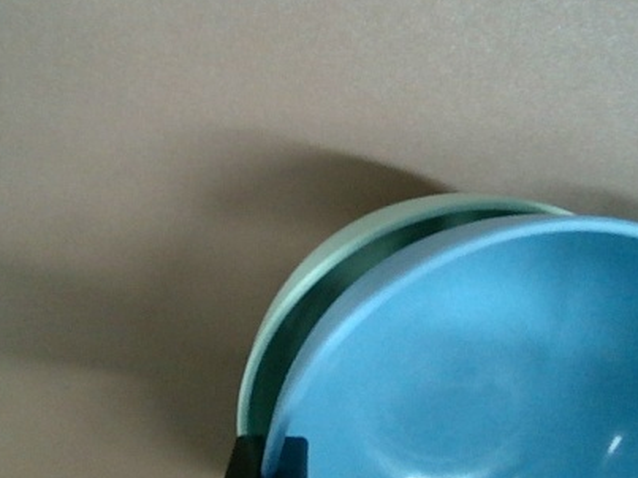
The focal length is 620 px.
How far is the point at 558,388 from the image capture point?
18.5 centimetres

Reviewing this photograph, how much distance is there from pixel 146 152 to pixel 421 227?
0.302 feet

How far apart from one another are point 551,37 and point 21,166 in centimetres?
17.7

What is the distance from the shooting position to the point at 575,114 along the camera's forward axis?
0.704 feet

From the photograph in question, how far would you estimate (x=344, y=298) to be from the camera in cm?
14.3

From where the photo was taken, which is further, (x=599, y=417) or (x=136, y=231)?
(x=136, y=231)

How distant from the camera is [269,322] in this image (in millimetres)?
171

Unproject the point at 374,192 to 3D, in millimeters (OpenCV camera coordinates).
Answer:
(19, -16, 214)

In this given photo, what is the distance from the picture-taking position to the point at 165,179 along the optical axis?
0.664 feet

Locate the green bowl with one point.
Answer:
[314, 292]

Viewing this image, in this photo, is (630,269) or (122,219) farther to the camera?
(122,219)

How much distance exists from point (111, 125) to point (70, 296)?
2.44 inches

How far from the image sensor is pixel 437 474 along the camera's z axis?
0.19m

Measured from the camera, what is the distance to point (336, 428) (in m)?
0.18

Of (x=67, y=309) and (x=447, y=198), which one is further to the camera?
(x=67, y=309)

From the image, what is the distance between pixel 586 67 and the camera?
0.688ft

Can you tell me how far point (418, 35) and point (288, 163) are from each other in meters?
0.06

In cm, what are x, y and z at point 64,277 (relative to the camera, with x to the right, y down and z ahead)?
(-8.8, 1.3, 20.8)
